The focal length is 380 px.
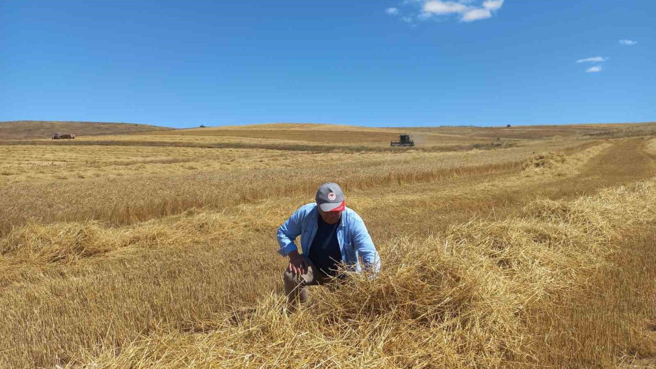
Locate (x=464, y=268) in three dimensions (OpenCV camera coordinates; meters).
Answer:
(1.42, 0.88, 3.90)

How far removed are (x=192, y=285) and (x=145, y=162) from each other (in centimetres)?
2101

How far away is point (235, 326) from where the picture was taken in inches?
143

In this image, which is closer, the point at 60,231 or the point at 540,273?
the point at 540,273

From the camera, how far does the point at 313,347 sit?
9.80 feet

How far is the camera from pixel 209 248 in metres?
7.05

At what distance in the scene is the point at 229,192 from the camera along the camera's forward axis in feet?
37.7

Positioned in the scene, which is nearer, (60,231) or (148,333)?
(148,333)

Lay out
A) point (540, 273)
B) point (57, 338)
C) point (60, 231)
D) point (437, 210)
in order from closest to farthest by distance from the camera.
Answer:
1. point (57, 338)
2. point (540, 273)
3. point (60, 231)
4. point (437, 210)

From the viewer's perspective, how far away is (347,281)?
364 cm

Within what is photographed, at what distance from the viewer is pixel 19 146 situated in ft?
115

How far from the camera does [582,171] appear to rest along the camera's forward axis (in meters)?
18.1

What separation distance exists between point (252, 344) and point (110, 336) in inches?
67.1

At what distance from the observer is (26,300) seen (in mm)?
4707

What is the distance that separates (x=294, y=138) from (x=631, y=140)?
45.4 metres

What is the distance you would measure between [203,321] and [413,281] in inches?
86.4

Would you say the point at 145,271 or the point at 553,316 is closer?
the point at 553,316

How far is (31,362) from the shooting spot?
3465mm

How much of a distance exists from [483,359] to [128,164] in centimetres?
2296

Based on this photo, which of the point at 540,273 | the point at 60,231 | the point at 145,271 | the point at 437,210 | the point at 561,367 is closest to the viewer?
the point at 561,367

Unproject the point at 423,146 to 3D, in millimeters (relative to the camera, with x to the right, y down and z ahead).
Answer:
(12582, -4985, 49656)

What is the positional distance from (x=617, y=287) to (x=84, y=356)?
5683 mm

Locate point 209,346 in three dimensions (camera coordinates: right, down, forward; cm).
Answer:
(-97, 132, 307)
